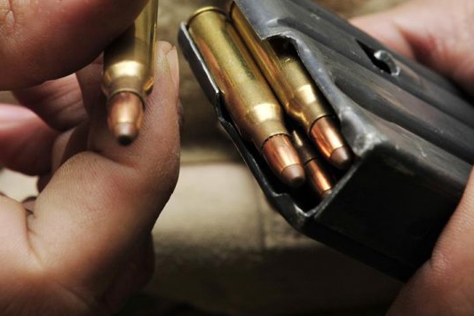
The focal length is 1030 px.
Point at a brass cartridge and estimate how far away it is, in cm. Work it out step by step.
Pixel: (246, 92)
Edges: (200, 9), (297, 185)
Apparent size = √((297 - 200)² + (185 - 9)²) = 201 px
Physical size ≈ 5.1 cm
Distance = focal length · physical size / apparent size = 1030 · 5.1 / 201 = 26.1 cm
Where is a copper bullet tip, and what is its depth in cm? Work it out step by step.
Pixel: (284, 160)
Edges: (271, 137), (299, 185)
Apparent size = √((299 - 271)² + (185 - 137)²) = 56 px
Physical size ≈ 1.3 cm
Distance = focal length · physical size / apparent size = 1030 · 1.3 / 56 = 23.9 cm
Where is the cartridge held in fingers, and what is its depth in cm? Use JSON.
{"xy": [130, 74], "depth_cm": 23.9}
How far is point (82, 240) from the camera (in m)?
0.250
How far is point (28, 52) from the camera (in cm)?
24.7
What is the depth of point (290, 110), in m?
0.255
